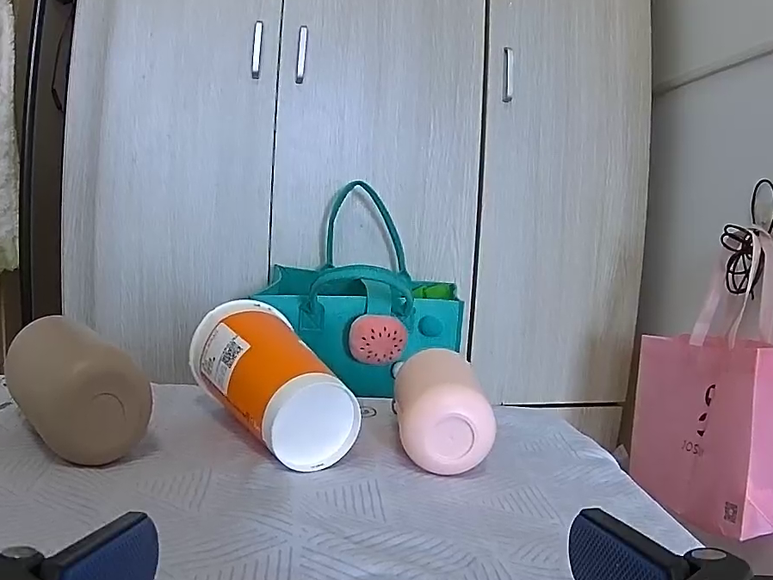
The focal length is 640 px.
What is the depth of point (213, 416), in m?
0.47
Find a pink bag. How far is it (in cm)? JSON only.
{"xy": [708, 398], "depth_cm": 84.2}
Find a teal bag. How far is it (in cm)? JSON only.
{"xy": [374, 305], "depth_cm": 86.4}
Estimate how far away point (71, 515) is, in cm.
30.0
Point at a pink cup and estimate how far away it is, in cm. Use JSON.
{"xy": [446, 415], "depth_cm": 37.8}
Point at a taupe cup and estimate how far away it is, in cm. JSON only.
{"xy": [87, 398], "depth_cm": 34.1}
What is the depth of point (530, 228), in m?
1.09
